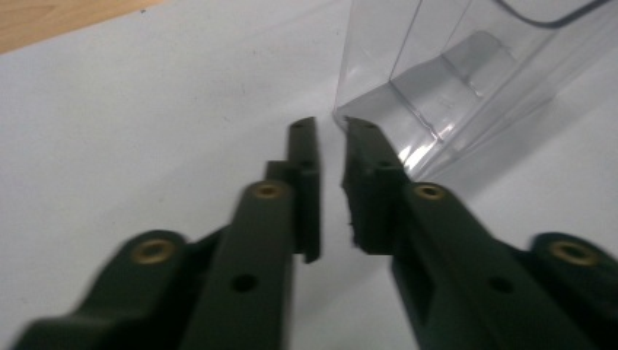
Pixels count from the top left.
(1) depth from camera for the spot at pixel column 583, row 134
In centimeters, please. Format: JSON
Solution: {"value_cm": 17.6}
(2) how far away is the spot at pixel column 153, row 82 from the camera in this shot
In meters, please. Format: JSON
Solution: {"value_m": 0.180}
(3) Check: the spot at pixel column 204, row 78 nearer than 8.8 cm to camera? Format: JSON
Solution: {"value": false}
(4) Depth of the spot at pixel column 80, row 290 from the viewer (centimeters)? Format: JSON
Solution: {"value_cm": 13.3}
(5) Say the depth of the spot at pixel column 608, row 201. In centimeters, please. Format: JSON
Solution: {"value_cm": 16.0}
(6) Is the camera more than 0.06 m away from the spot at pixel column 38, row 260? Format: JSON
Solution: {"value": true}
